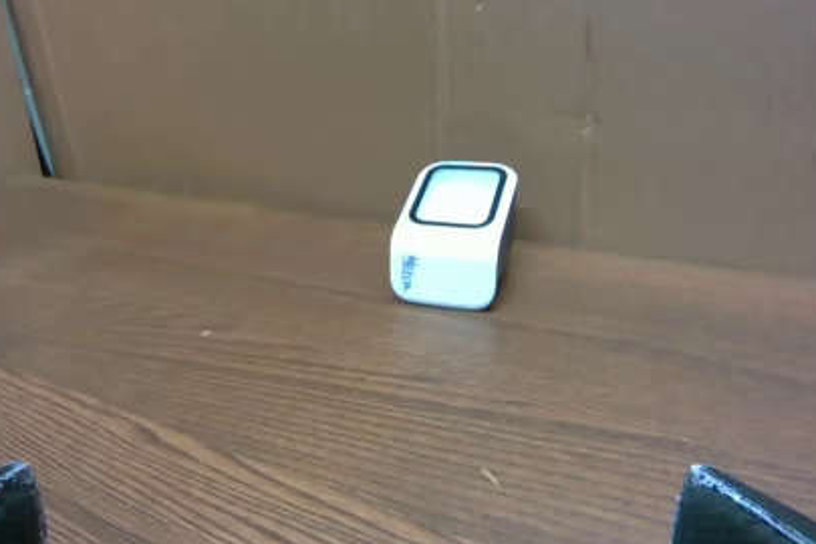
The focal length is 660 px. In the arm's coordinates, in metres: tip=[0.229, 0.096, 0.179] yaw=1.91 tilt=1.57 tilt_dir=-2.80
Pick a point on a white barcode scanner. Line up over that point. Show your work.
White barcode scanner: pixel (452, 234)
Going straight down, the gripper lands: below the picture
Offset right in the picture ≈ 0.065 m
Offset up in the picture ≈ 0.414 m
Picture right, in the arm's axes = (cos(yaw), sin(yaw)) = (cos(1.91), sin(1.91)) = (-0.333, 0.943)
Picture up, in the arm's axes = (-sin(yaw), cos(yaw)) = (-0.943, -0.333)
Move = offset right × picture right + offset up × picture up = 0.065 × (-0.333, 0.943) + 0.414 × (-0.943, -0.333) = (-0.412, -0.077) m
Goal = tip + move = (0.229, 0.096) + (-0.412, -0.077) = (-0.183, 0.019) m
Distance to move = √((-0.412)² + (-0.077)²) = 0.419 m
Lined up before the move (within 0.02 m)? 0.419 ≥ 0.02, so no
